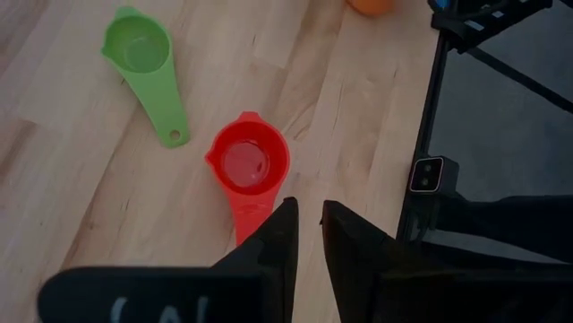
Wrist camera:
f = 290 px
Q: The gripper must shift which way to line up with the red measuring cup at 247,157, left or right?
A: Left.
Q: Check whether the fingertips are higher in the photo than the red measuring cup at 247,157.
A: No.
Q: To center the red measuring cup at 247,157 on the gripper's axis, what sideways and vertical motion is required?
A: 55 mm left and 46 mm down.
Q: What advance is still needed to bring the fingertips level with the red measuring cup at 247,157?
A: 205 mm.
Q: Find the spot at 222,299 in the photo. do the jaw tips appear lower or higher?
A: Higher.
